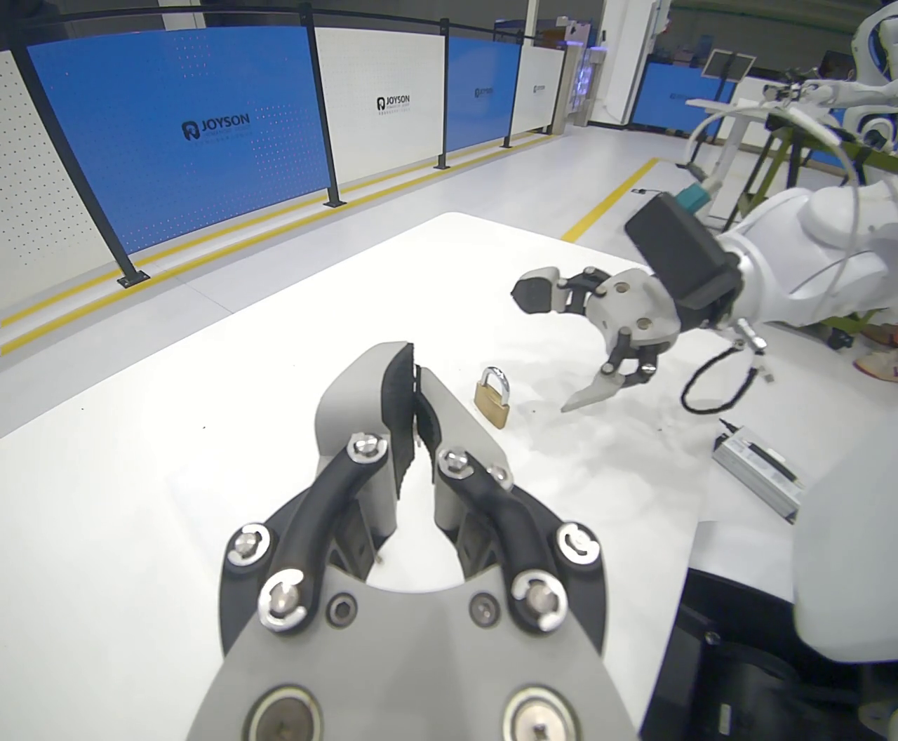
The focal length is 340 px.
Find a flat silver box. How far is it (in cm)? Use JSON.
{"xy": [758, 468], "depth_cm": 87.6}
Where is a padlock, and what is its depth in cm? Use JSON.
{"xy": [491, 401], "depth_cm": 33.9}
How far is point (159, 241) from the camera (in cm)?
175.0
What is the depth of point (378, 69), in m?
2.32
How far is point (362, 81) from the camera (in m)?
2.27
